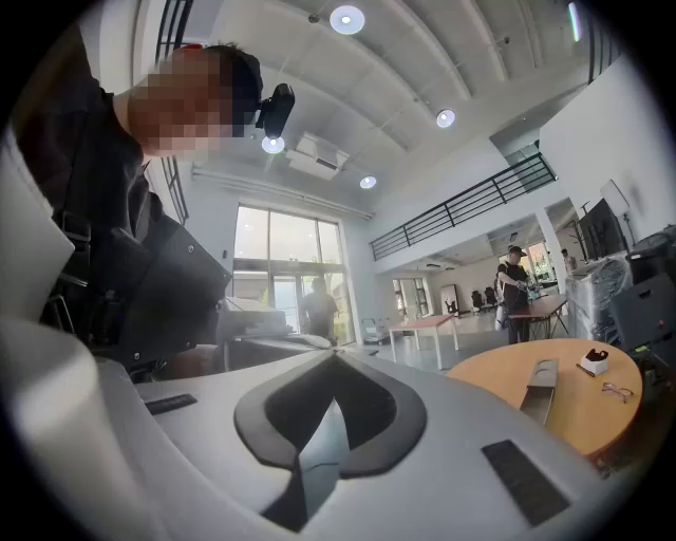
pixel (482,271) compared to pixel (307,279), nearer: pixel (307,279)
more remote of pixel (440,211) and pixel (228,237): pixel (440,211)
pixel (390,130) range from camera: 4.23 m
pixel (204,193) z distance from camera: 3.53 m
